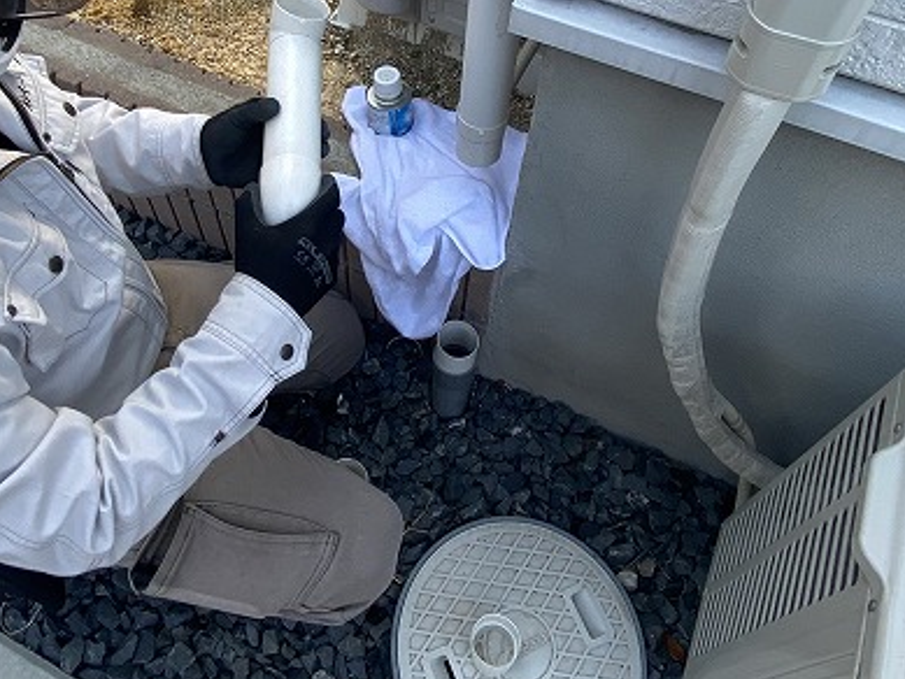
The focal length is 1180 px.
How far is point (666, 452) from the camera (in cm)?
159.9
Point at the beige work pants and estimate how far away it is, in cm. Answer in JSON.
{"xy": [273, 494], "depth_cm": 141.3}
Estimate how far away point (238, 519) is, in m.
1.38
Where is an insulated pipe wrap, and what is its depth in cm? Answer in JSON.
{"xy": [694, 273], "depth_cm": 112.4}
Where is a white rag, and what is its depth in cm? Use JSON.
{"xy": [424, 212], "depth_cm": 145.9}
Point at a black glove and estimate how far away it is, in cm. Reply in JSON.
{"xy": [291, 247], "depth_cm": 120.0}
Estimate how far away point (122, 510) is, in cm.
109.4
